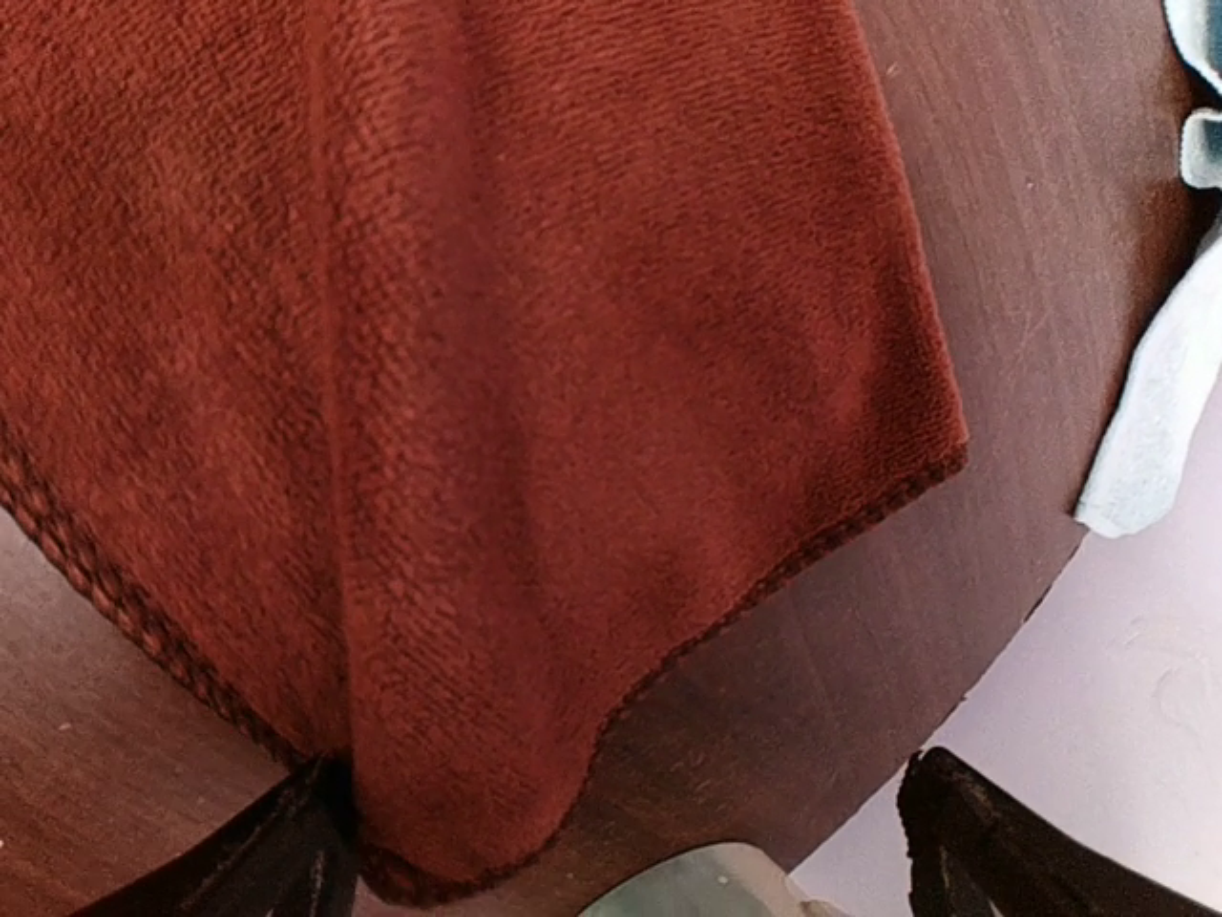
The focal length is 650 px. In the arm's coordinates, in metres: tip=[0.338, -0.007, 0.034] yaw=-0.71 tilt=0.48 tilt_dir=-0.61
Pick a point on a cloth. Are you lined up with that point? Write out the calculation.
Cloth: at (455, 344)
Going straight down, the gripper lands at: (583, 733)
Offset right in the picture: about -0.014 m
Offset up in the picture: about 0.070 m
Picture right, in the arm's axes = (cos(yaw), sin(yaw)) = (cos(-0.71), sin(-0.71)) = (0.758, -0.652)
Picture up, in the arm's axes = (-sin(yaw), cos(yaw)) = (0.652, 0.758)
Move = offset right * picture right + offset up * picture up = -0.014 * (0.758, -0.652) + 0.070 * (0.652, 0.758) = (0.035, 0.062) m
Target = tip + move = (0.338, -0.007) + (0.035, 0.062) = (0.373, 0.055) m
Length of the move = sqrt(0.035^2 + 0.062^2) = 0.071 m
Lined up (within 0.02 m)? 0.071 >= 0.02, so no
